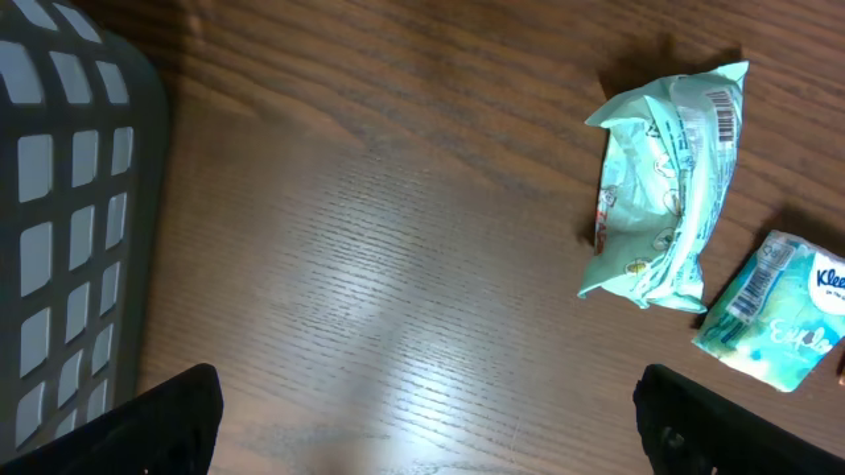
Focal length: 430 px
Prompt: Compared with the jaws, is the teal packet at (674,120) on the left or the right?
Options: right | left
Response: right

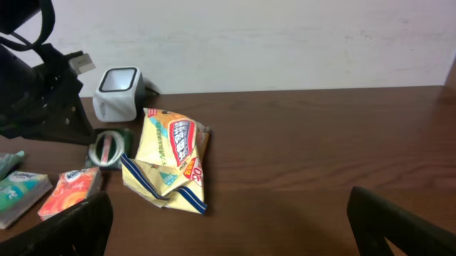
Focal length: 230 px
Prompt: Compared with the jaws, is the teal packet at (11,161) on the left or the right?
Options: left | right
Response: left

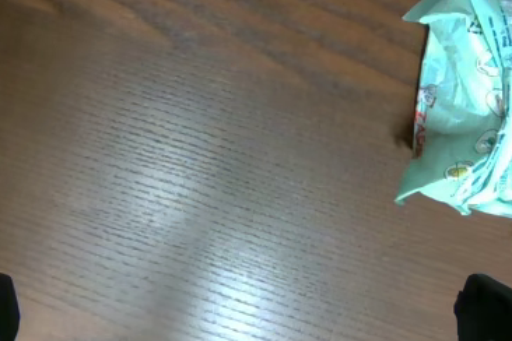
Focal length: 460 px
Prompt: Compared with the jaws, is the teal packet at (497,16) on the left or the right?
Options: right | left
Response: right

